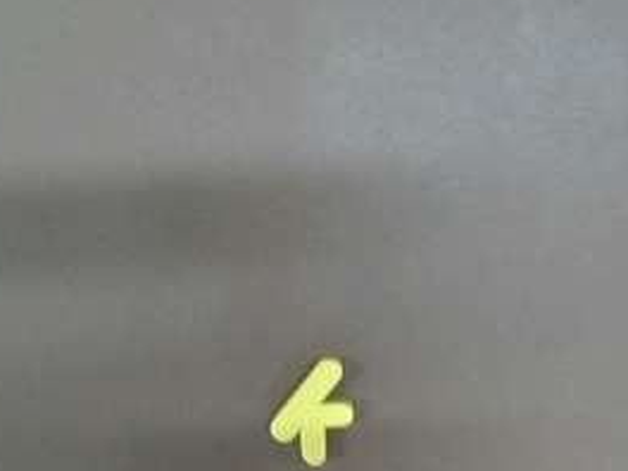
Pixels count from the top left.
**Question:** Quick one: depth of point x=593, y=405? In centimetres, please. No need to be exact.
**Answer:** 31

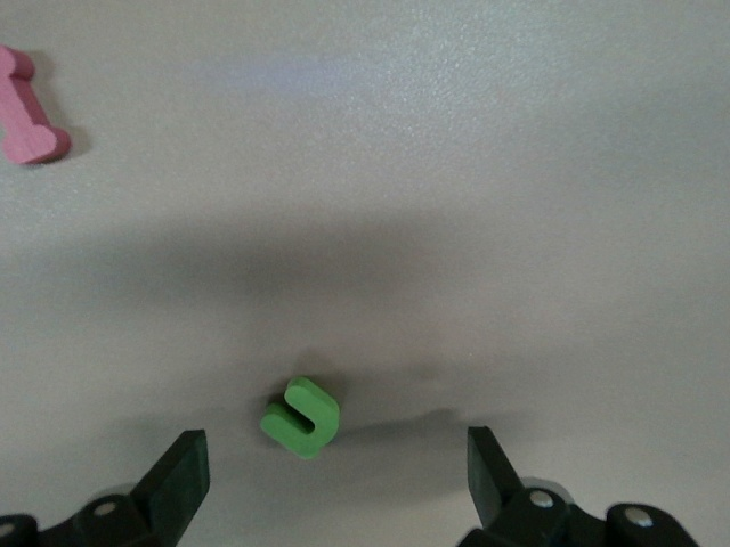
**Question:** Quick one: depth of point x=217, y=431? In centimetres, please. No need to be exact.
**Answer:** 17

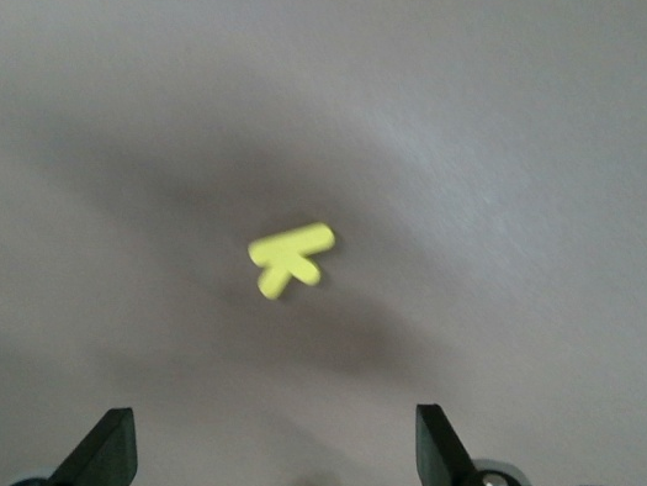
**Question:** Quick one: depth of point x=248, y=116? In centimetres, please. No need to be exact.
**Answer:** 19

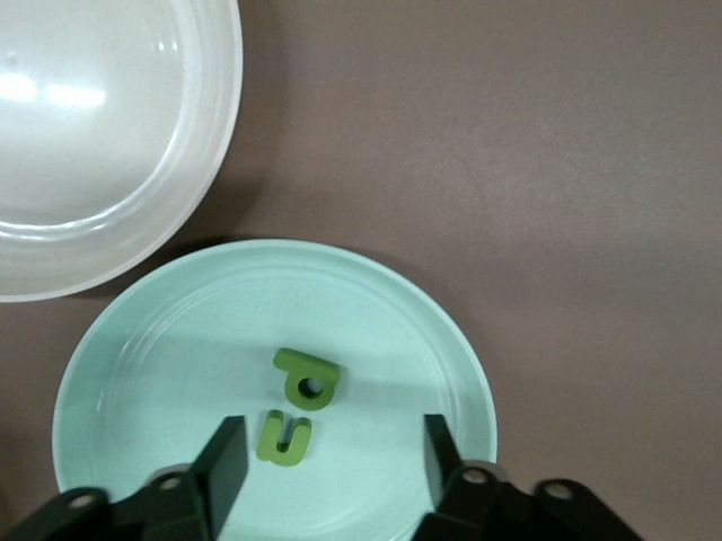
**Question:** Quick one: depth of point x=25, y=89? In centimetres, please. No need to be exact.
**Answer:** 19

